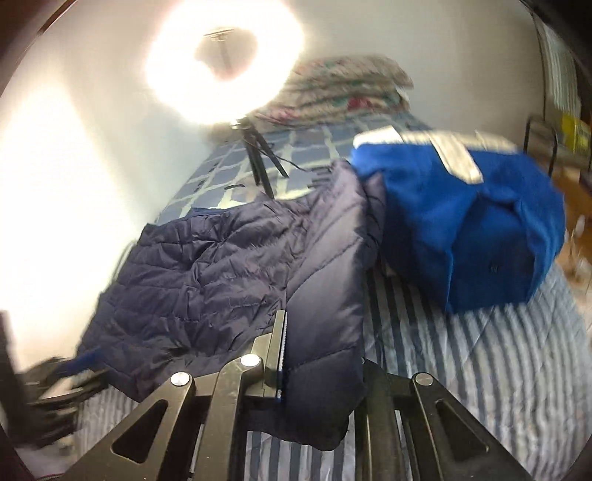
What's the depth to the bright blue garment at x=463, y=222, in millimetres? It's about 174 mm away.
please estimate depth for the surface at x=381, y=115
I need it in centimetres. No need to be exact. It's 68 cm away.
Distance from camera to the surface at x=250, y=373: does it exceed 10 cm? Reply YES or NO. NO
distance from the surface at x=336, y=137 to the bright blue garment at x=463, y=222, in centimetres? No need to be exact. It comes to 53 cm.
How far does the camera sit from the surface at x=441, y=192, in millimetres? The camera is 197 mm from the surface at x=441, y=192.
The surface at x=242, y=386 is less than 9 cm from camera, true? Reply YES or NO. YES
